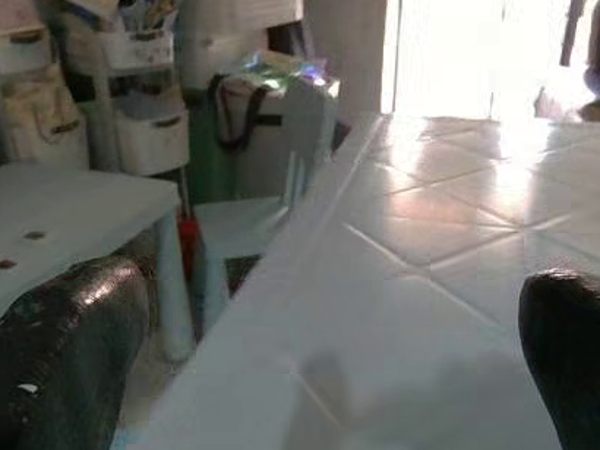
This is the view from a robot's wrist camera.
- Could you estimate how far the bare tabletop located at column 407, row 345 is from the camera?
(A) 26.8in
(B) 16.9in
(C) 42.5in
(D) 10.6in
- (D)
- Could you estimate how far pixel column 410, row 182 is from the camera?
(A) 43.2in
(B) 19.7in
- (B)
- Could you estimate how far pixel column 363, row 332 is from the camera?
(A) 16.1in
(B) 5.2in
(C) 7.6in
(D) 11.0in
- (D)
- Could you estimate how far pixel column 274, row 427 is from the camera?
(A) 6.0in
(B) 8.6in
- (B)
